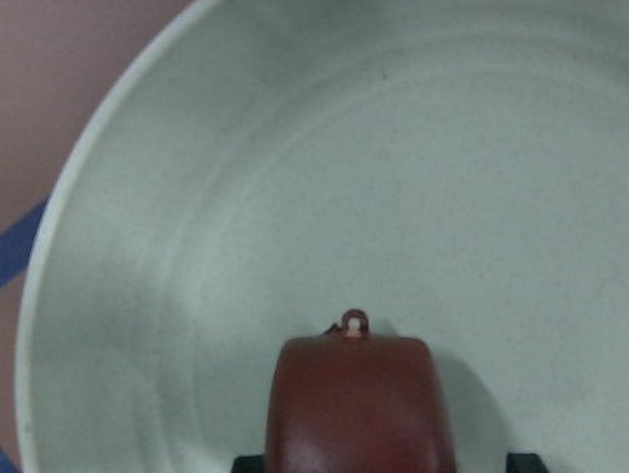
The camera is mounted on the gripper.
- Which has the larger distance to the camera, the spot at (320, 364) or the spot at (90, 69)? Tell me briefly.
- That's the spot at (90, 69).
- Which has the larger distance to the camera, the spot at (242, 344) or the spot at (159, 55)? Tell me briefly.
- That's the spot at (242, 344).
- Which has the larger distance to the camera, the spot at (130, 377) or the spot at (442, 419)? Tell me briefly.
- That's the spot at (130, 377).
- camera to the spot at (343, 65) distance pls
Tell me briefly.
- Its depth is about 15.1 cm.
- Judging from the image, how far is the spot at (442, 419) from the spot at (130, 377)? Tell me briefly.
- approx 7.0 cm
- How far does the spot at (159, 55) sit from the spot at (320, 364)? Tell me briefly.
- I'd say 6.7 cm.
